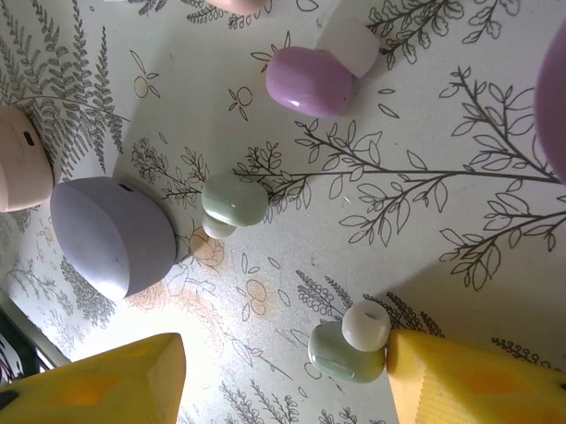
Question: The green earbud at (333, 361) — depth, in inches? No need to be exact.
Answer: 4 inches.

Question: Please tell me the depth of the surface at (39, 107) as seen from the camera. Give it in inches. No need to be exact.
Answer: 8 inches.

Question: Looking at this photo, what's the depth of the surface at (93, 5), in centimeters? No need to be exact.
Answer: 14 centimeters.

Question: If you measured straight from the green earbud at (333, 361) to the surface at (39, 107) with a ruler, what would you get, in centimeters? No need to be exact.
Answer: 20 centimeters.

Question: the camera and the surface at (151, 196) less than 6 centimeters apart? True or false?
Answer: False.

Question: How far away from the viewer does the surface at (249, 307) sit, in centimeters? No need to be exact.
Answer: 13 centimeters.

